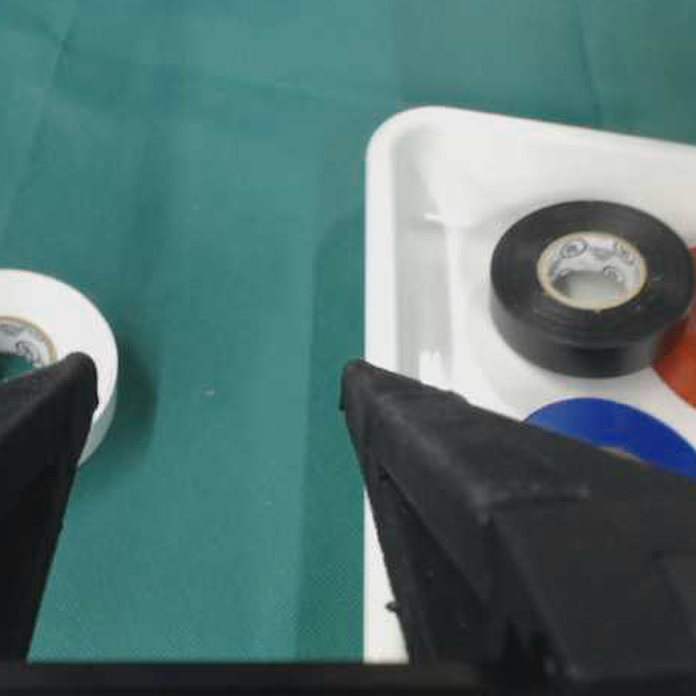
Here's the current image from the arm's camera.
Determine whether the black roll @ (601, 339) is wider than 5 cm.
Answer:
Yes
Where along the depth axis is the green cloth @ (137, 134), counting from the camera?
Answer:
40.9 cm
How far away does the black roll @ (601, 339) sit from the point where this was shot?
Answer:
33.6 cm
